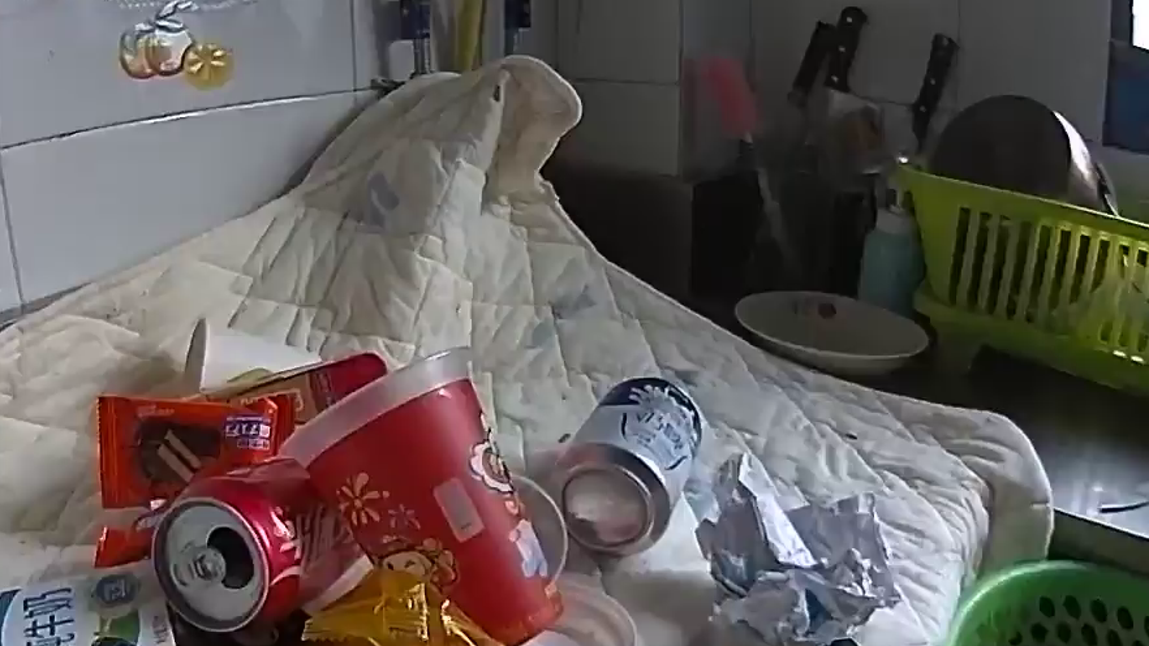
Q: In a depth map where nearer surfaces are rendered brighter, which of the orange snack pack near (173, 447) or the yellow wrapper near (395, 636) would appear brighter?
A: the yellow wrapper
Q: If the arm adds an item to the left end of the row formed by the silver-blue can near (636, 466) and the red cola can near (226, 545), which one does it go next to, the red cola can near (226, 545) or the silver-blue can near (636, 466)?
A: the red cola can
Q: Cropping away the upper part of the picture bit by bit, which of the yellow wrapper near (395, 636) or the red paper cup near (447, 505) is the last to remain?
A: the yellow wrapper
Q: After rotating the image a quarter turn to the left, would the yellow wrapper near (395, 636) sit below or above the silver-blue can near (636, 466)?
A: below
